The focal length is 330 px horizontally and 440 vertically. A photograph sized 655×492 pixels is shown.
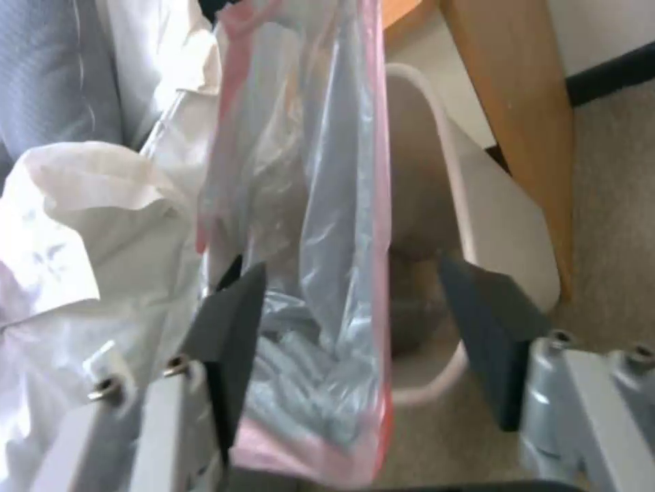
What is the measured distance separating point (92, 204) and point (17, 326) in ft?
0.542

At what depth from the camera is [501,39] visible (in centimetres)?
38.0

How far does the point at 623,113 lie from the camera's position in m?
0.582

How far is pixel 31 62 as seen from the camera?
0.517m

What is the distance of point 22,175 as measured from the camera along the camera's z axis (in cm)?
32.8

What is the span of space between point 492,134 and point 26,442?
0.592 m

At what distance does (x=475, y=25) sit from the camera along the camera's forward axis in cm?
32.4

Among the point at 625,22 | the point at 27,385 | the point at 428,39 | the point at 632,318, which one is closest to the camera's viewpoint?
the point at 428,39

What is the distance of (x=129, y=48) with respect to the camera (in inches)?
23.81

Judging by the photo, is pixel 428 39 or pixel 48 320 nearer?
pixel 428 39

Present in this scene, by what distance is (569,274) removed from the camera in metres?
0.515

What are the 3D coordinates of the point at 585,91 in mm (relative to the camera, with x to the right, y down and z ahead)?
(485, -218, 628)

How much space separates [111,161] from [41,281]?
129 mm

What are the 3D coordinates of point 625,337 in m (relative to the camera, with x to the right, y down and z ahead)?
(0.407, 0.096, 0.456)

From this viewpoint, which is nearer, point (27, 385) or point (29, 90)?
point (27, 385)

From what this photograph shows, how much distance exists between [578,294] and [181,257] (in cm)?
60.5

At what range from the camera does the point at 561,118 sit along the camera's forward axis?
571 millimetres

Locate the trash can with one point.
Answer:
[471, 226]
